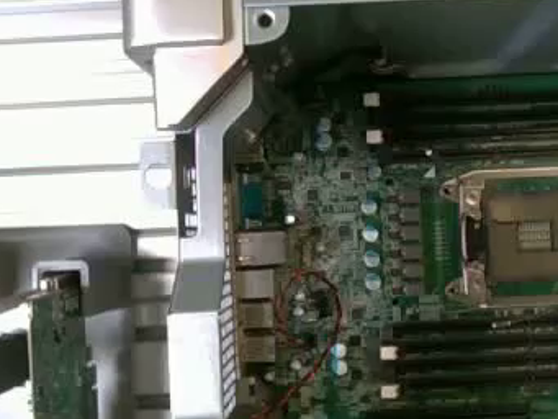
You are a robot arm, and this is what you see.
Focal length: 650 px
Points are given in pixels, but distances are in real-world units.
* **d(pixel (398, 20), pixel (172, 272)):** 211 mm
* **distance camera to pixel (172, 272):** 390 mm
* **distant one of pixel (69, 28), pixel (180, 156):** pixel (69, 28)
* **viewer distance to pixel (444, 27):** 260 mm
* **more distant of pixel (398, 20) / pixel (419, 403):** pixel (419, 403)
